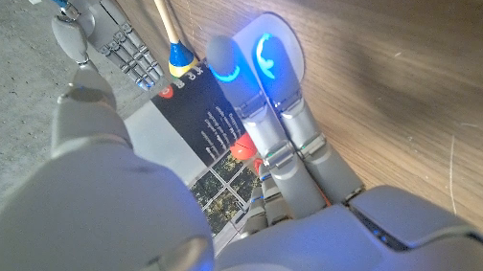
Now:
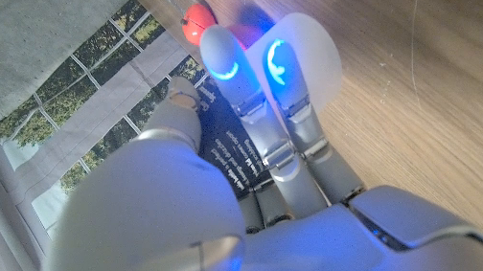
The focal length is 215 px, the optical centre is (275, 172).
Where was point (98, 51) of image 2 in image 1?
hidden
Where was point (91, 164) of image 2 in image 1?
hidden
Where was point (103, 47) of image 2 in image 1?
hidden
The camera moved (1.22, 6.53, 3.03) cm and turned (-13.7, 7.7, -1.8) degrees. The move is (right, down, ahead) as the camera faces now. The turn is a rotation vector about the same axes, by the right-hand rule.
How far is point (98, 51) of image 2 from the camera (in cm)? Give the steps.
In image 1: hidden, so can't triangulate
Depth ~ 82.6 cm
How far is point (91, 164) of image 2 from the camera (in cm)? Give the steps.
In image 1: hidden, so can't triangulate
Depth ~ 71.7 cm
